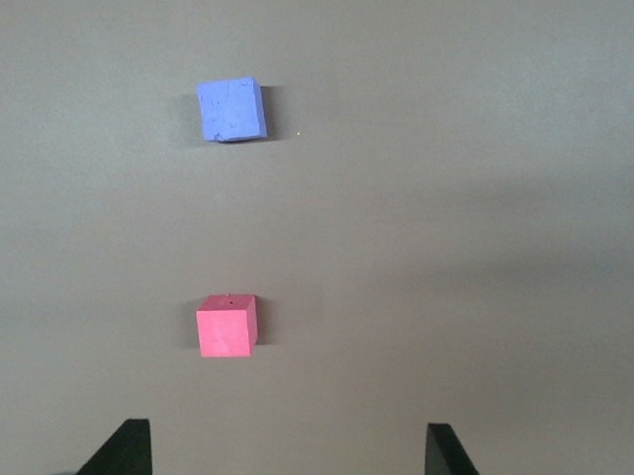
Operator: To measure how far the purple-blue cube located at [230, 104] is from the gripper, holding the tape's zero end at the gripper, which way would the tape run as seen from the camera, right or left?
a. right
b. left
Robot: b.
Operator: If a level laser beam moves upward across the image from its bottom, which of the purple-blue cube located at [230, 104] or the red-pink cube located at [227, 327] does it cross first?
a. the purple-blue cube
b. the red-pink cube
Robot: b.
